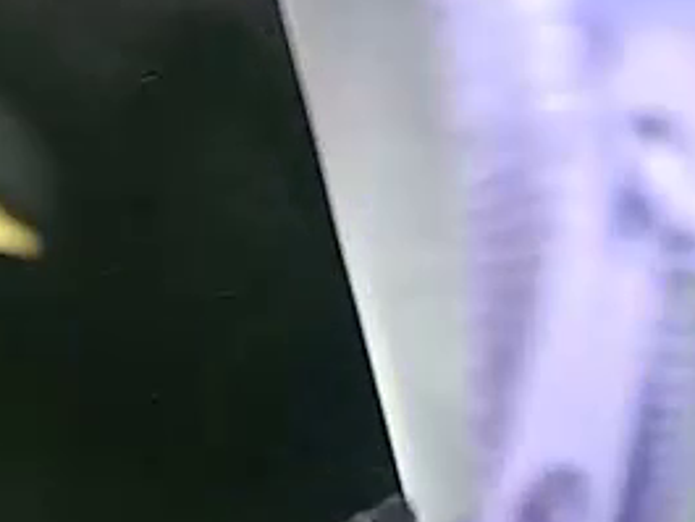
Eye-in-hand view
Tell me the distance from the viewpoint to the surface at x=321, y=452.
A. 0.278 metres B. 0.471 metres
A
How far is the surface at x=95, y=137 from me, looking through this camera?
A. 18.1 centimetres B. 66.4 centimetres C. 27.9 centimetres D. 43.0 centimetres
C
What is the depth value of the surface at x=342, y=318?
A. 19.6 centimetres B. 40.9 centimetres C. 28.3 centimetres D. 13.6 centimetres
C
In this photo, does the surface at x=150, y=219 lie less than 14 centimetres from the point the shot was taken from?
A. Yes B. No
B
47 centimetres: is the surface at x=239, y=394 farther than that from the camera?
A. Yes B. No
B
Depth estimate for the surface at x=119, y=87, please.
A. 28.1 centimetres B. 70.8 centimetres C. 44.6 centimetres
A
